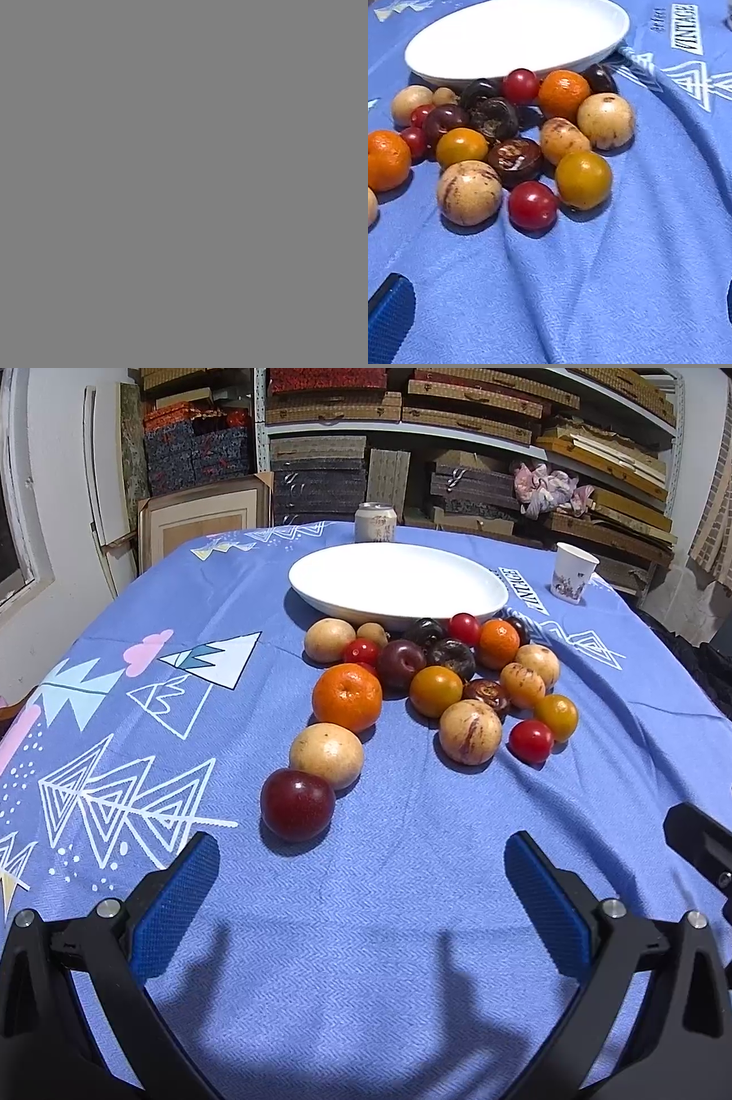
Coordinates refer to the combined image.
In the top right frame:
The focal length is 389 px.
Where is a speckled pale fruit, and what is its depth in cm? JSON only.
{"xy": [469, 192], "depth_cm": 23.7}
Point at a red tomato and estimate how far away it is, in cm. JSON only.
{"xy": [532, 204], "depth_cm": 23.3}
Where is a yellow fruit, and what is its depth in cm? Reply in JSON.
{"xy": [582, 179], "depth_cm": 23.9}
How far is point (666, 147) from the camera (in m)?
0.293
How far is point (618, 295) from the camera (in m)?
0.204
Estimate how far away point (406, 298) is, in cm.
10.4
